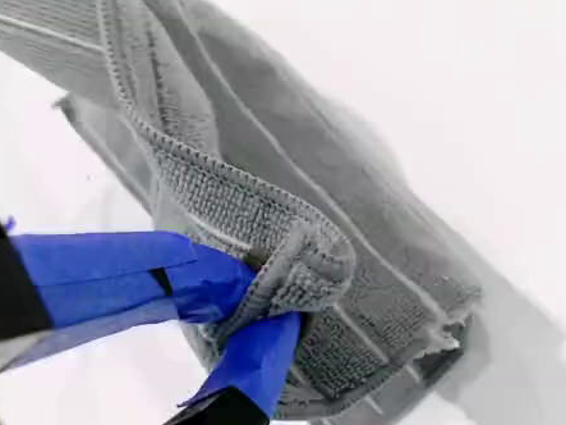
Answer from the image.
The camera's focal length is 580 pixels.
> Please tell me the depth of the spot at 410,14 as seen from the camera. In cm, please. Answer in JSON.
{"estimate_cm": 24.6}
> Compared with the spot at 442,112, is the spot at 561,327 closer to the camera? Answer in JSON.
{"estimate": true}
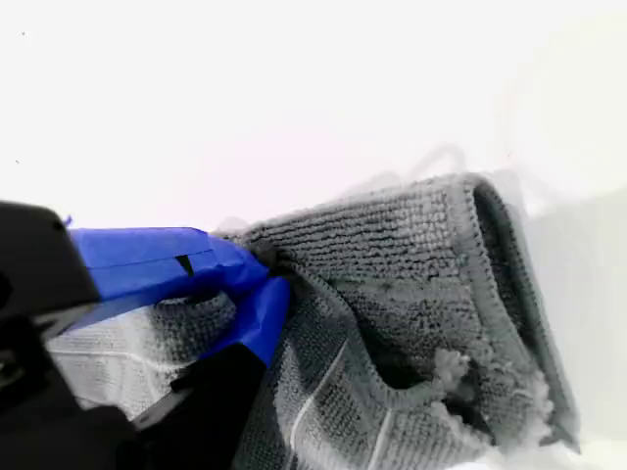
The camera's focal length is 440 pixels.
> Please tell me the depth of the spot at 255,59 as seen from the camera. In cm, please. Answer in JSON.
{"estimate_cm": 13.6}
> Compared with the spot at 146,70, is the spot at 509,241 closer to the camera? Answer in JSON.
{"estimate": true}
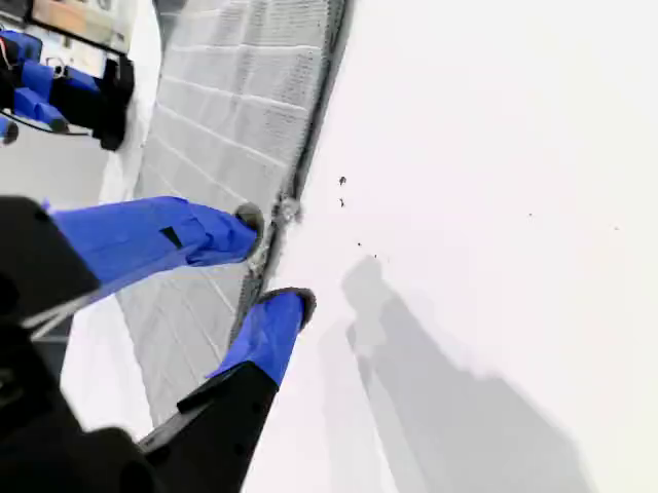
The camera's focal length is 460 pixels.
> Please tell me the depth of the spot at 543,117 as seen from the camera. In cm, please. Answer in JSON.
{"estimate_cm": 10.2}
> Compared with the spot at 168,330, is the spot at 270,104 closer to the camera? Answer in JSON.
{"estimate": true}
